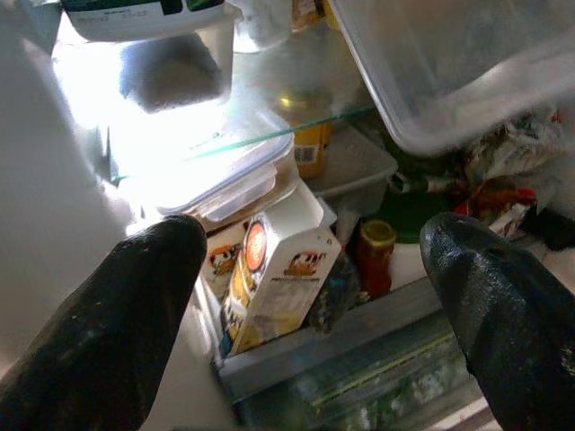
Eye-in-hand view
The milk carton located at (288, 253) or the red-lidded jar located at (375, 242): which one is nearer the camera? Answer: the milk carton
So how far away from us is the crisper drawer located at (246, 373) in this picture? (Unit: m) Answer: approx. 0.387 m
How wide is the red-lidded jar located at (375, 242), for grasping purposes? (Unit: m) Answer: approx. 0.036 m
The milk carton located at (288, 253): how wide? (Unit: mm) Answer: approx. 89 mm
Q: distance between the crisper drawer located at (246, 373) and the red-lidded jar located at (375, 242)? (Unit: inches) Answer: approx. 7.7 in
